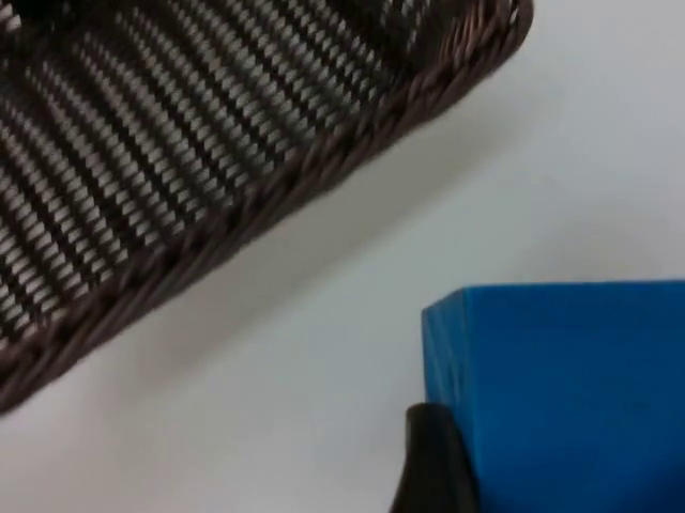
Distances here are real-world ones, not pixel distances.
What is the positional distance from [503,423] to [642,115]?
43.2cm

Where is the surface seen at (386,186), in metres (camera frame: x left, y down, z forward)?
(-0.031, -0.061, 0.447)

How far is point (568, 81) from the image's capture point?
0.475 metres

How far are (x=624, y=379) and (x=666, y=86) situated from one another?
1.460 feet

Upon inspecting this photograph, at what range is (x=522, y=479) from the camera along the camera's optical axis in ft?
0.317

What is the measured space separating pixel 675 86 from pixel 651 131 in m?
0.045

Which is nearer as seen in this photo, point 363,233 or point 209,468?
point 209,468

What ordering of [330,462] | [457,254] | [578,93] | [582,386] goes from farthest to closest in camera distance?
[578,93]
[457,254]
[330,462]
[582,386]

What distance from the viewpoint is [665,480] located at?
0.097 m

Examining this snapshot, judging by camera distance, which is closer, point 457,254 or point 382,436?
point 382,436

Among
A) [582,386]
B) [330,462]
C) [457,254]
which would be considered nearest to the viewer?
[582,386]

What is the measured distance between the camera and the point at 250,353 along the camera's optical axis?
0.405m

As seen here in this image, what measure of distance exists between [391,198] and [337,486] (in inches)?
7.51

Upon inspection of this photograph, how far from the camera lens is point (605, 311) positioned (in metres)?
0.100

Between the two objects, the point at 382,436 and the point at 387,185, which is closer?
the point at 382,436

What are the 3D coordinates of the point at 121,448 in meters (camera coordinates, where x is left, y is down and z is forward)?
(0.129, 0.102, 0.385)

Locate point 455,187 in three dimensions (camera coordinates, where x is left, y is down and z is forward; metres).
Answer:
(-0.078, -0.060, 0.445)

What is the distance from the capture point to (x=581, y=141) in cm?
45.6

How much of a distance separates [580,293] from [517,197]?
0.355 meters

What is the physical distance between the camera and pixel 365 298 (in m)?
0.417

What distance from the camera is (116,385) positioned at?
0.400 meters

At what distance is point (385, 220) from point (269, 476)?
179 mm

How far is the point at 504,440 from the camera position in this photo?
0.097 meters
